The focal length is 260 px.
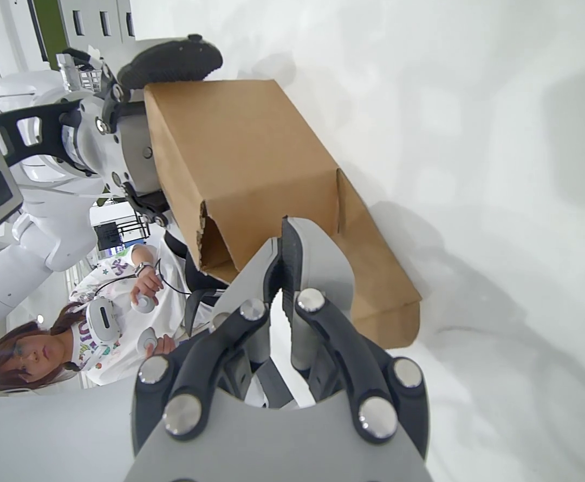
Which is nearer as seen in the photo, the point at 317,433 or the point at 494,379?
the point at 317,433

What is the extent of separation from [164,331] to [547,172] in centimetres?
104.3

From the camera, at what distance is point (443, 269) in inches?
4.18

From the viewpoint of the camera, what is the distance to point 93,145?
0.17 meters

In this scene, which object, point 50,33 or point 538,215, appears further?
point 50,33

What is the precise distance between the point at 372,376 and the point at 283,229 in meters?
0.07

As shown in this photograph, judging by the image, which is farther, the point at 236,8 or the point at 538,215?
the point at 236,8

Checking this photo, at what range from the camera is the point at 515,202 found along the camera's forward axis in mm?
77

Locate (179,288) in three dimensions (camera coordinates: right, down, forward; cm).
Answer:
(-39.1, 16.0, 86.7)

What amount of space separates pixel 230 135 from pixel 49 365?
1.06 metres

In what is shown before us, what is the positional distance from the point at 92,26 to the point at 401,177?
63.35 inches

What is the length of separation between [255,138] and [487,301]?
4.86 inches

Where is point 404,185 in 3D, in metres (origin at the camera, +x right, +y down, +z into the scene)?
(0.047, -0.024, 0.109)

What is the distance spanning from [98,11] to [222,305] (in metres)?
1.60

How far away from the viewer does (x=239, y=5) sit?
16.1 centimetres

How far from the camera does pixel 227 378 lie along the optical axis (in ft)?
0.23

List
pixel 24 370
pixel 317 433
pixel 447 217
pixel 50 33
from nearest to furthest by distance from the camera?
pixel 317 433, pixel 447 217, pixel 50 33, pixel 24 370

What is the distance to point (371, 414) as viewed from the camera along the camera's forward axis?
0.182 feet

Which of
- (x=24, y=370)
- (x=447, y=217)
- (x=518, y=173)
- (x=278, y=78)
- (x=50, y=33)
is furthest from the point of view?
(x=24, y=370)

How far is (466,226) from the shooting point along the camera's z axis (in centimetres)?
9.3

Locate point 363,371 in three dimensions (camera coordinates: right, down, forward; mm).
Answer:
(18, 33, 65)

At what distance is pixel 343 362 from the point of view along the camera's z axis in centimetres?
6.7

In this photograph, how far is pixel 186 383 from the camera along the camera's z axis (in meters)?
0.06
